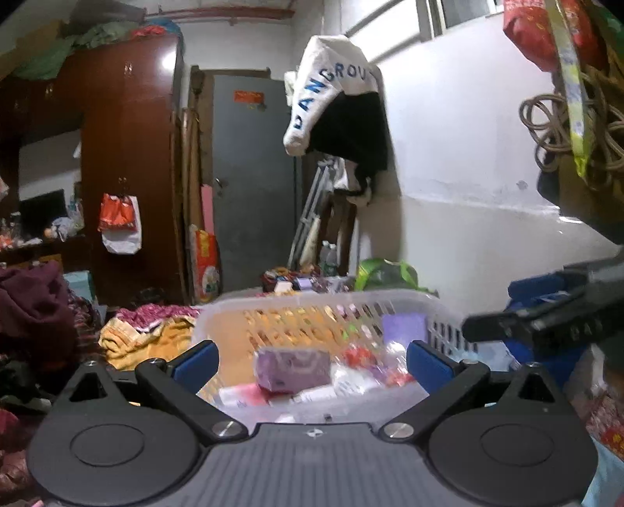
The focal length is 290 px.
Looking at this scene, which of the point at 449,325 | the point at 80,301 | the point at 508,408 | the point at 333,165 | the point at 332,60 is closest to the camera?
the point at 508,408

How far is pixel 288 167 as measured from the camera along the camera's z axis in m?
2.579

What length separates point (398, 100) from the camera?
43.02 inches

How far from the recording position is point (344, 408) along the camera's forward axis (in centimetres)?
17.9

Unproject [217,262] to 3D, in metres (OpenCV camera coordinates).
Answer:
(-0.847, -0.129, 2.518)

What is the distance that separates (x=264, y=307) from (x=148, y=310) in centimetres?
95.7

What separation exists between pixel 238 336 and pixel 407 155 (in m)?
1.101

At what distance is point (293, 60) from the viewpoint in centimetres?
226.2

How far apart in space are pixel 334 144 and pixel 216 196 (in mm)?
1590

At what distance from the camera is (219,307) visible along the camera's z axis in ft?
1.059

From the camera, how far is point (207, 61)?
2128mm

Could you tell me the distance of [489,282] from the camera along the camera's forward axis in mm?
815

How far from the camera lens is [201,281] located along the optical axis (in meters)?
2.384

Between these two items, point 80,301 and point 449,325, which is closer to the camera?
point 449,325

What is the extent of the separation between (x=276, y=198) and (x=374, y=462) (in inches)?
106.04

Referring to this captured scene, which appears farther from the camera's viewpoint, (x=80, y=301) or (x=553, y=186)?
(x=80, y=301)

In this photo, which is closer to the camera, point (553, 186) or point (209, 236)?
point (553, 186)

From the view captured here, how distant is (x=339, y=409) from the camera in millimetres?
179

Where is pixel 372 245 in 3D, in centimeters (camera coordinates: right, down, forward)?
(31.6, -16.7, 150.1)

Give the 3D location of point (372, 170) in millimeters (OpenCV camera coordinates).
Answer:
(278, -496, 1269)

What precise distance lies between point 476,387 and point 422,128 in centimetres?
119.0

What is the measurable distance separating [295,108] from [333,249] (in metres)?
0.807

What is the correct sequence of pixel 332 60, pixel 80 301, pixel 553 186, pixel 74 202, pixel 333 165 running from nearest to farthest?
pixel 553 186 → pixel 80 301 → pixel 332 60 → pixel 333 165 → pixel 74 202
